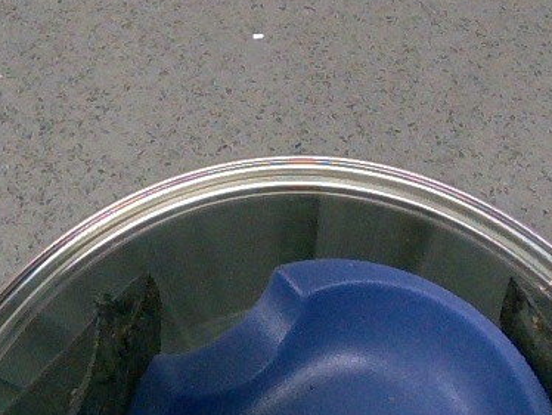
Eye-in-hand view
Measured from the camera, the surface at x=411, y=47 is 31 centimetres away.
Measured from the camera, the surface at x=480, y=40 is 32 centimetres away.
Measured from the camera, the surface at x=222, y=90 is 29 centimetres away.
Measured from the camera, the surface at x=30, y=331 is 13 centimetres away.
